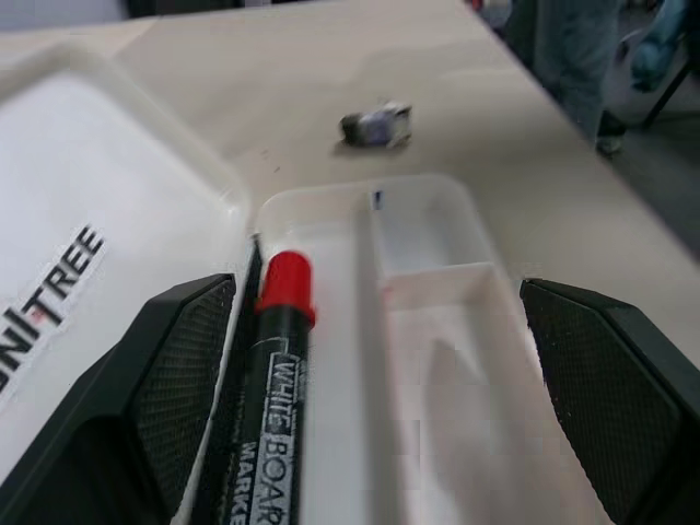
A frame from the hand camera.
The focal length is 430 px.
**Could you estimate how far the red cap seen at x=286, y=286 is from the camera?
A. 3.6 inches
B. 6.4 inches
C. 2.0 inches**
B

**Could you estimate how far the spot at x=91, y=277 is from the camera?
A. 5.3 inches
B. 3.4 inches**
A

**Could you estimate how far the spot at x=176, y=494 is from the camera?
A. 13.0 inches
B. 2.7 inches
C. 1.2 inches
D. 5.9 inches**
B

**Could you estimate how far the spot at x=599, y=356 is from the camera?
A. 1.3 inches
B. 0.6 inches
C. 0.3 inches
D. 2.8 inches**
D

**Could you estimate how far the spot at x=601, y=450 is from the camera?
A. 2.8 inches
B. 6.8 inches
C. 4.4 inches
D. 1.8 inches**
A

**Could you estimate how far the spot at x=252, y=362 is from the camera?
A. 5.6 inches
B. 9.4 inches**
A

